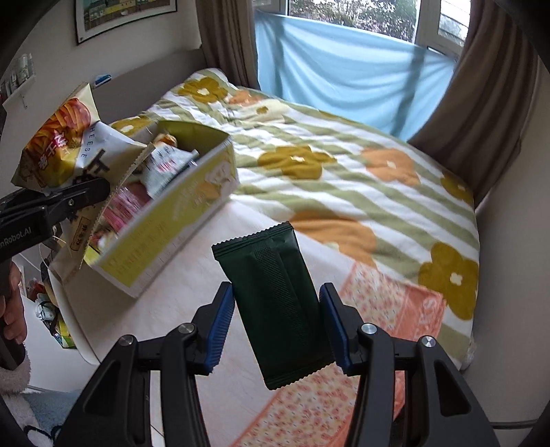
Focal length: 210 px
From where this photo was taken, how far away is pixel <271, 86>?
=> 131.2 centimeters
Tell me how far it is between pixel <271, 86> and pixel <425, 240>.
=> 146.2 centimeters
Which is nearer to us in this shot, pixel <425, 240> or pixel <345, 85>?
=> pixel <425, 240>
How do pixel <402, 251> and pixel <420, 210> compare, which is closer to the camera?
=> pixel <402, 251>
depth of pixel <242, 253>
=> 12.1 centimeters
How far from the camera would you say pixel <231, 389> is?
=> 22.0 centimeters
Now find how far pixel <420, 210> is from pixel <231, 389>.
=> 77.4 centimeters
